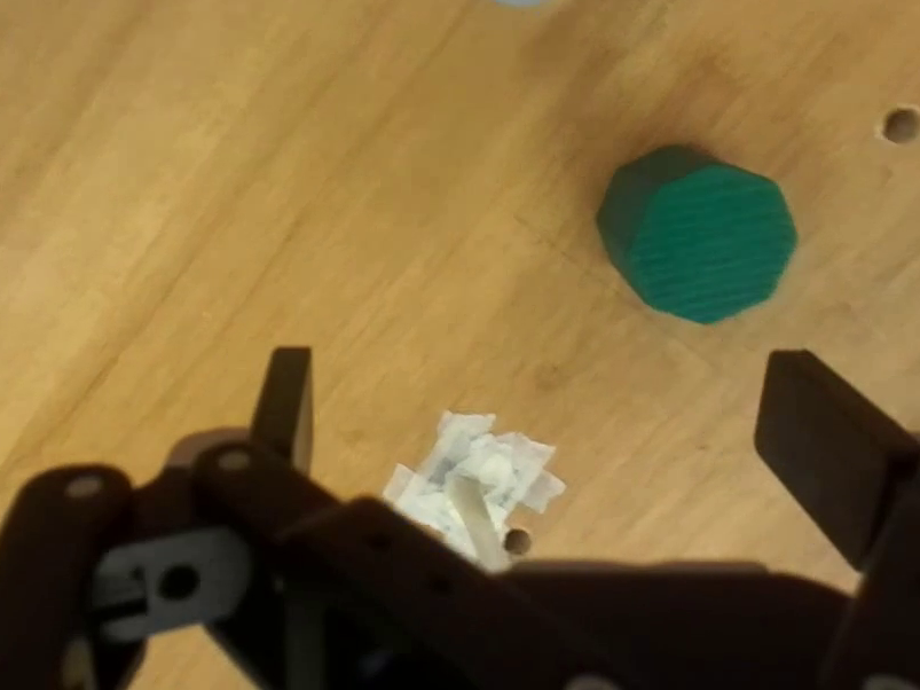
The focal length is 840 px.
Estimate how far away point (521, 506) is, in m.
0.259
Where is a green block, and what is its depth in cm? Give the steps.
Pixel: (698, 233)
Edges: (604, 200), (781, 272)
Size in pixels = √((781 − 604)² + (272 − 200)²) = 191 px
Actual size ≈ 4.7 cm
Depth = focal length × actual size / size in pixels = 840 × 4.7 / 191 = 20.7 cm
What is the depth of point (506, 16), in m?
0.221
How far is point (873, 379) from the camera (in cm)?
24.1
